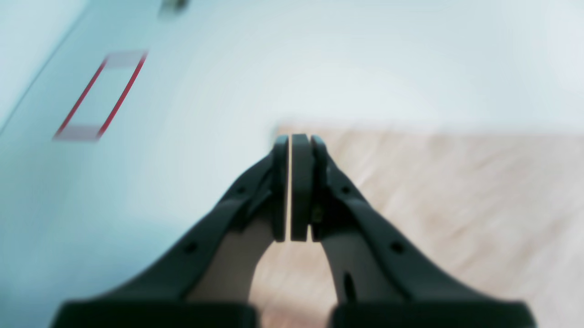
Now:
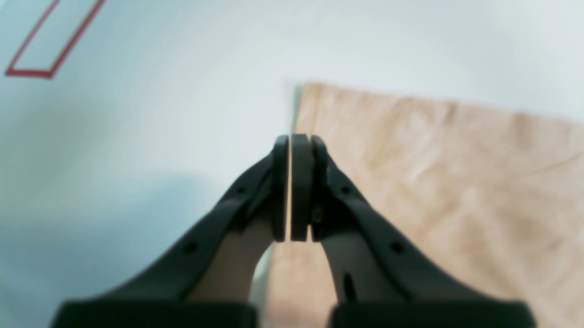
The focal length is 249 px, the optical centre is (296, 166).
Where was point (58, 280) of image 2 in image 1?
[98, 288]
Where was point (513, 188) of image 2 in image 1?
[423, 194]
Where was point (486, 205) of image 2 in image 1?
[403, 208]
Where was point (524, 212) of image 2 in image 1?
[432, 210]
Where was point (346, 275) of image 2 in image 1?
on the gripper
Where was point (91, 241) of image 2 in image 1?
[122, 259]
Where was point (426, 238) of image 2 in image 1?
hidden
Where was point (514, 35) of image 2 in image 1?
[419, 83]
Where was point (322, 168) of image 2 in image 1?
on the gripper
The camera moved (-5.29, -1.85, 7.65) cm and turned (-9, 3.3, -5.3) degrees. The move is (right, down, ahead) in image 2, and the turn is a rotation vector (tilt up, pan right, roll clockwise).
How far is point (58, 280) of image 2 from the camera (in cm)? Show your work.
In image 1: (98, 288)
Lens distortion: too large to triangulate
Depth by eye ≈ 18.4 cm
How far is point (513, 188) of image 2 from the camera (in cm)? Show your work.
In image 1: (423, 194)
Lens distortion: small
With the camera's turn undone = (423, 194) rotated by (9, -3.3, 5.3) degrees = (403, 165)
Shift in x = 403 - 513 = -110 px
Pixels from centre = 403 - 296 = 107 px
Depth = (focal length * move right - pixels from centre * move ahead) / shift = (249 * (-5.29) - 107 * 7.65) / (-110) = (-1317.21 - 818.55) / (-110) = -2135.76 / (-110) = 19.4 cm
